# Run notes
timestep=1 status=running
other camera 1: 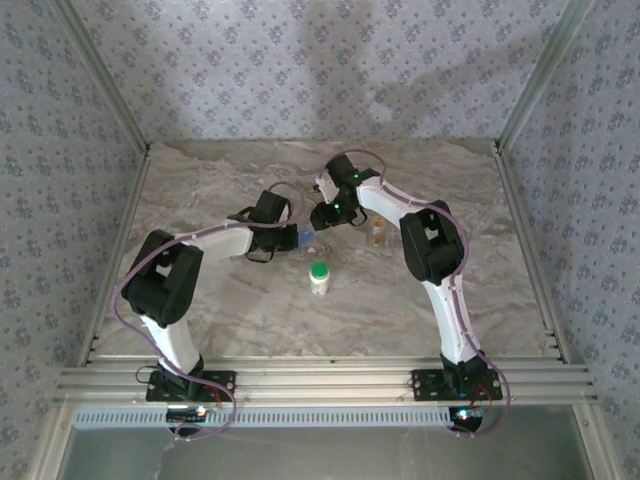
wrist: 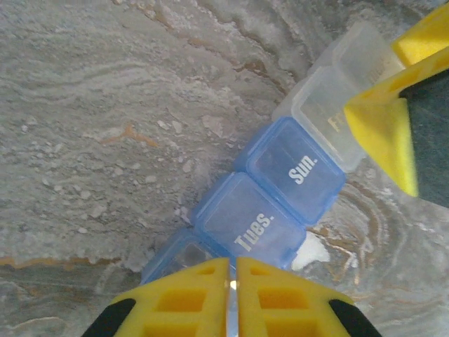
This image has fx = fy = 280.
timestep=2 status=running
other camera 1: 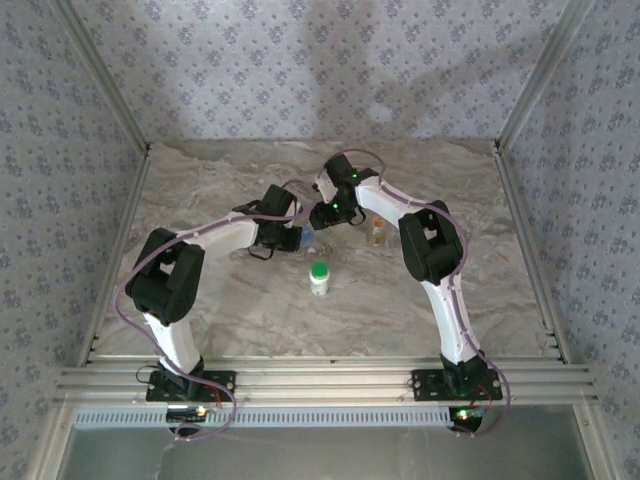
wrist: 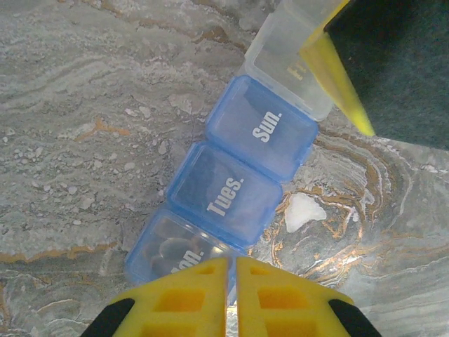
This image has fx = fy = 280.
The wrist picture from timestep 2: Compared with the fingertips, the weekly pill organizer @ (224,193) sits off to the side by 0.3 centimeters to the left.
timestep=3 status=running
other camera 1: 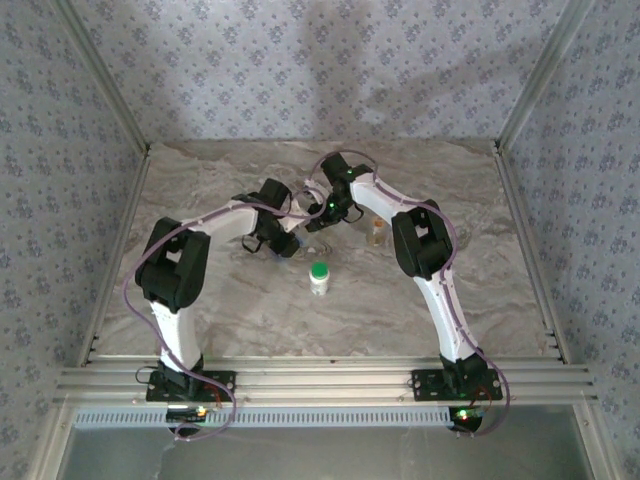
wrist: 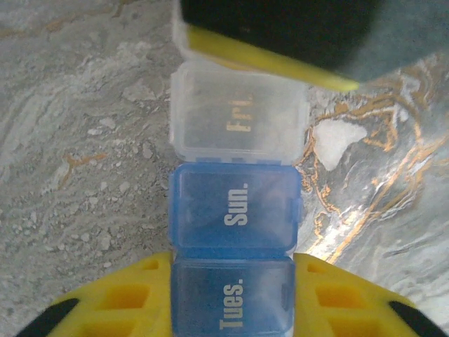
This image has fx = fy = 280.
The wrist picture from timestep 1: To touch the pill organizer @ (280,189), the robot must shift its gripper 1.9 centimeters to the right, 1.9 centimeters up and 2.3 centimeters forward.
